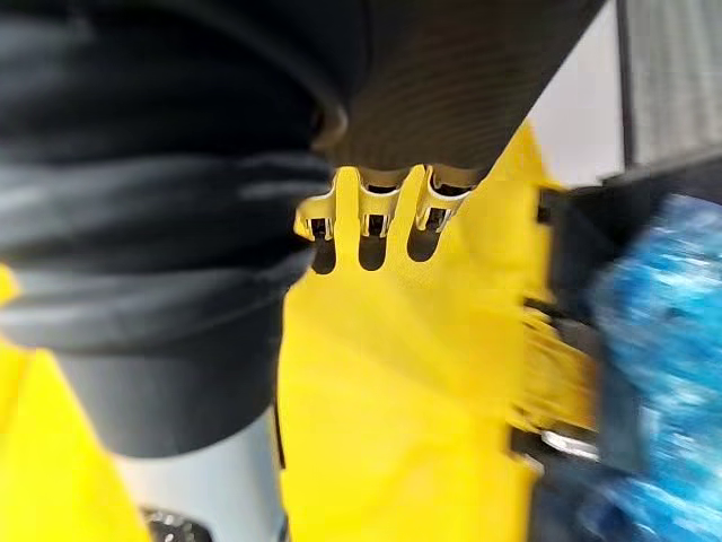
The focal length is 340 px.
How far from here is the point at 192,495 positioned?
0.06 m

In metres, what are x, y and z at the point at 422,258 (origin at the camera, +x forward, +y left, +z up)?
(0.174, -0.036, 0.014)

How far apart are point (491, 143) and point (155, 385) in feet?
0.27

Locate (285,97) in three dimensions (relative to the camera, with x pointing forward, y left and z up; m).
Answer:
(0.049, 0.010, 0.027)

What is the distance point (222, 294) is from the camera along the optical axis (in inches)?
1.99

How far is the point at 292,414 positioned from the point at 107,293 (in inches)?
7.10

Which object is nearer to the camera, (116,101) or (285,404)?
(116,101)

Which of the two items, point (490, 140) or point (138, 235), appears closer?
point (138, 235)

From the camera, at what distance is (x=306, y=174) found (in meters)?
0.06

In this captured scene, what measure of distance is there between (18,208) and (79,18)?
0.88 inches

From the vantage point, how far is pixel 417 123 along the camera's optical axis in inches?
2.75

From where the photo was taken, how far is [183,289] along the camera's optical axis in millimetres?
48

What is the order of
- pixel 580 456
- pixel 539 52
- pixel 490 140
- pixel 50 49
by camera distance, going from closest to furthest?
pixel 50 49
pixel 539 52
pixel 490 140
pixel 580 456

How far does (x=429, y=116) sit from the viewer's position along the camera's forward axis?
6.8cm

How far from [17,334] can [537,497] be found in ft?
1.10

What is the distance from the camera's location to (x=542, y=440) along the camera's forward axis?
28.1cm

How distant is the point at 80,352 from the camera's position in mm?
47

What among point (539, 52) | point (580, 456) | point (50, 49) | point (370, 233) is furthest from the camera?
point (580, 456)

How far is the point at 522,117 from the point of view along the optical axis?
7.7cm

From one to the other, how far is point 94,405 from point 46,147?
0.04 metres

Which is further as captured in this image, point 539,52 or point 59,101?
point 539,52

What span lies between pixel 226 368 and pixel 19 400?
0.630 feet

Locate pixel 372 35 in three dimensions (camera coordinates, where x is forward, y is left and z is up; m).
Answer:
(0.052, -0.003, 0.038)
